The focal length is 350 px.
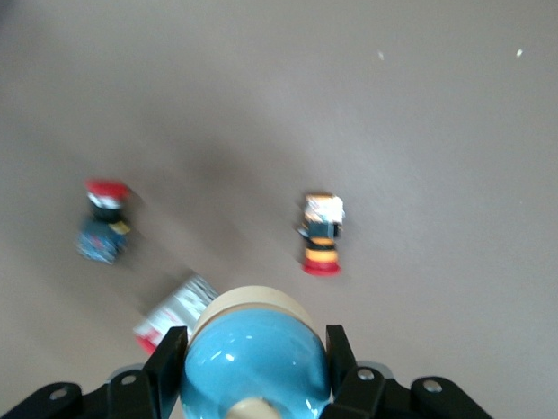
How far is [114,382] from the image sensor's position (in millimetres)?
109

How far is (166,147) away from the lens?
1.166ft

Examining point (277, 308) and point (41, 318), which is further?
point (41, 318)

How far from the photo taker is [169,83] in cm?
34.5

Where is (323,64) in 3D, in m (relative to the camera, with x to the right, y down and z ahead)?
(0.042, -0.139, 0.333)

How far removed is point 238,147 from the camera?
35.1 centimetres

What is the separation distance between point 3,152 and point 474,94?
0.48 metres

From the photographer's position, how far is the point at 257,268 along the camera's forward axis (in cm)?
37.1

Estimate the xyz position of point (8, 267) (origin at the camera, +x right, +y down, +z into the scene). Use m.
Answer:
(-0.306, 0.066, 0.389)

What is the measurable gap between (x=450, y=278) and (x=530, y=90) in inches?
7.70

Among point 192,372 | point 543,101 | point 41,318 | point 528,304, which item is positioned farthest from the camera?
point 41,318

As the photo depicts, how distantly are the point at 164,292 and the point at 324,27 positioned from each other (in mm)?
318

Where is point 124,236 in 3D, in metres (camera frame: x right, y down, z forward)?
(-0.165, 0.029, 0.370)

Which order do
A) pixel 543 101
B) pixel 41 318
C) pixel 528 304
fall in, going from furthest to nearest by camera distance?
pixel 41 318 → pixel 528 304 → pixel 543 101

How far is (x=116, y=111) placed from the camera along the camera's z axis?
13.89 inches

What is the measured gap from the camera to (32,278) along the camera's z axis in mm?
389

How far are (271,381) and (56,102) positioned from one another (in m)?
0.37

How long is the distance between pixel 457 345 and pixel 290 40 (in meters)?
0.36

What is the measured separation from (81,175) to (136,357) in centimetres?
21.4

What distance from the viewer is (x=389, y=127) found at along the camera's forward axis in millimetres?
338

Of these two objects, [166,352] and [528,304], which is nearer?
[166,352]

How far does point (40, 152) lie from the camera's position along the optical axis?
0.36 m
